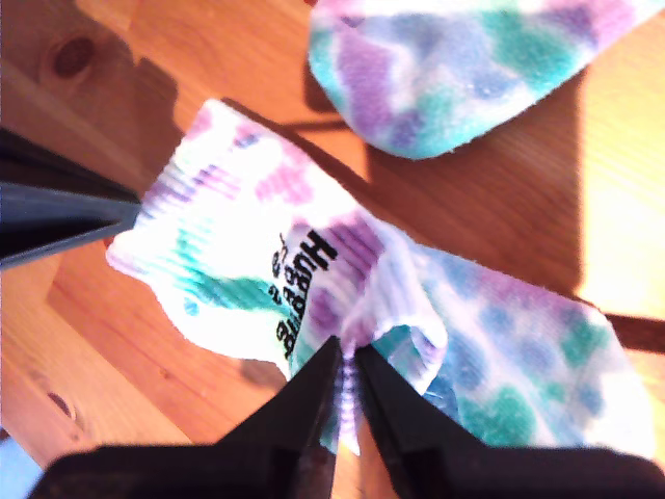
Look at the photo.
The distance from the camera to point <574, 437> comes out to 14.4 cm.
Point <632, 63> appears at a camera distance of 14.3 cm.
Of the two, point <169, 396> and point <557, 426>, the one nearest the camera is point <557, 426>.
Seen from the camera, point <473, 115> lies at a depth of 13.9 cm.
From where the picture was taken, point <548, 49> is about 13.5 cm away.
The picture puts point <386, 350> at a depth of 13.6 cm.
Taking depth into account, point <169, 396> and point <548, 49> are 20.7 cm apart.
